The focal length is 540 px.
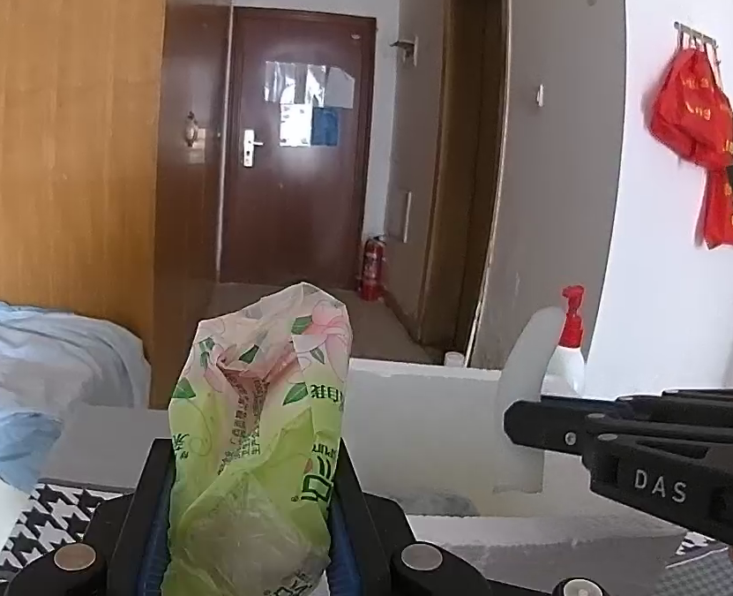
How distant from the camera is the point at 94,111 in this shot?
1201 mm

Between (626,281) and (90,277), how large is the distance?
1.538m

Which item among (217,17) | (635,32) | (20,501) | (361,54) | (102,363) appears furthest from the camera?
(361,54)

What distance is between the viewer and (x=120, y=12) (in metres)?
1.144

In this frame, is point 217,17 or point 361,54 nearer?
point 217,17

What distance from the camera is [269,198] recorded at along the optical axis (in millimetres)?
3818

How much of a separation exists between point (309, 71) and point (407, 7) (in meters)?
0.855

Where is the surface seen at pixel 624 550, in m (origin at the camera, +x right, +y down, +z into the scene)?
(0.111, 0.099, 0.188)

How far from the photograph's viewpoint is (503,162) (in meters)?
2.171

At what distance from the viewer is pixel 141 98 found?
4.006ft

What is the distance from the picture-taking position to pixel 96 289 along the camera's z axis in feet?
4.360

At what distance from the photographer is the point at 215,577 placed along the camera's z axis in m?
0.084

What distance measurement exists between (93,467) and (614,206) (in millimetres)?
1473

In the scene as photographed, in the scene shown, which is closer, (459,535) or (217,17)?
(459,535)

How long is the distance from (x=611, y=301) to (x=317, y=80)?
2847 millimetres

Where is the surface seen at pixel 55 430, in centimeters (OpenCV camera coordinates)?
(-59.9, 26.2, 91.1)

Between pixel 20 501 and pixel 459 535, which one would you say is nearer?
pixel 459 535

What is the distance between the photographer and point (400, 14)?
360.4cm

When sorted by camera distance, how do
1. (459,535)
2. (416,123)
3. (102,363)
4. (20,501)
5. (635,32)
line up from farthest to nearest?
(416,123)
(635,32)
(102,363)
(20,501)
(459,535)

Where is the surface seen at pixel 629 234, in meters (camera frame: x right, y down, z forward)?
(0.789, -0.186, 1.471)

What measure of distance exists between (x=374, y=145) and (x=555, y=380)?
3714 mm

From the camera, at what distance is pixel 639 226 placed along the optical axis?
1.472 m

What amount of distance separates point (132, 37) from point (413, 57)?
8.290ft
